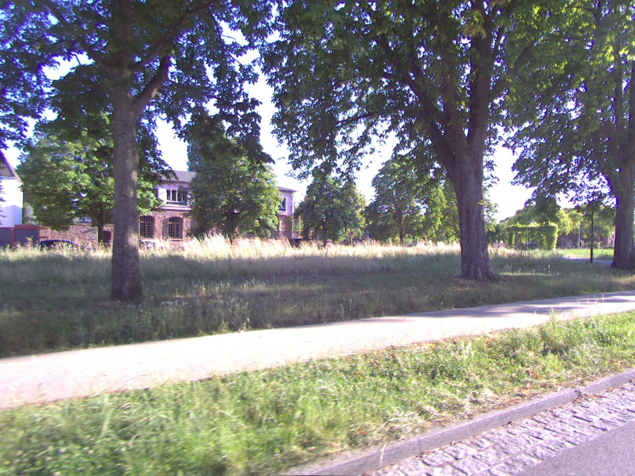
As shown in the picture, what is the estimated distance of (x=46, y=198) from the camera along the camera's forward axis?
26.6 metres

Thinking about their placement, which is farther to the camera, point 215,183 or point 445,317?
point 215,183

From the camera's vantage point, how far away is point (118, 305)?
6832mm

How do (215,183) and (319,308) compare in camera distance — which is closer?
(319,308)

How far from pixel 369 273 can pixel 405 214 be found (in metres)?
29.3

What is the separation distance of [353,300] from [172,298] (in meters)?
3.61

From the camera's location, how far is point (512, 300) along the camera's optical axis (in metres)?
9.45

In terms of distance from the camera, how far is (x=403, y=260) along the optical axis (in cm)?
1834

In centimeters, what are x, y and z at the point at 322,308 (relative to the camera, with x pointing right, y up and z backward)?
(9, -128, -737)

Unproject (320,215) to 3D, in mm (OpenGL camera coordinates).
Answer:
(308, 2045, -36325)

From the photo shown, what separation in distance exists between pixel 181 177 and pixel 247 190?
15.9 metres

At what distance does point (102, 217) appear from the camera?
28632 mm

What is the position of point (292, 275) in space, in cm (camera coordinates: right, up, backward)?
(-78, -114, -1222)

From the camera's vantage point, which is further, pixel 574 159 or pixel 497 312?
pixel 574 159

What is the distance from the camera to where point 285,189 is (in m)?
51.1

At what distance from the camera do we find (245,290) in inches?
336

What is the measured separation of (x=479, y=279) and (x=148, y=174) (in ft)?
33.4

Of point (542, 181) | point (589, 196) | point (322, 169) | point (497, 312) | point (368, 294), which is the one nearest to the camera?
point (497, 312)

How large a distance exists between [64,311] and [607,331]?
8.71 metres

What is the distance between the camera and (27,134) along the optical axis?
9.60m

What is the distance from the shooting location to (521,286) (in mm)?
10922

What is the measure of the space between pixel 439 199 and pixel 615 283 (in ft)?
97.8

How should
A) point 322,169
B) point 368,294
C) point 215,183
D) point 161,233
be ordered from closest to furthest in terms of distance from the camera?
1. point 368,294
2. point 322,169
3. point 215,183
4. point 161,233
